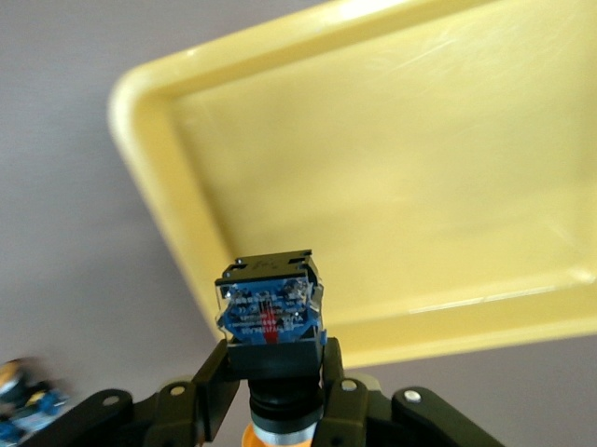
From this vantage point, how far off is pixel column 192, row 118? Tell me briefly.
Depth: 24.6 centimeters.
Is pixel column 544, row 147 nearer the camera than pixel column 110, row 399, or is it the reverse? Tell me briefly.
Pixel column 110, row 399 is nearer.
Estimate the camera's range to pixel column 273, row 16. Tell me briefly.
Depth: 21.2 centimeters.
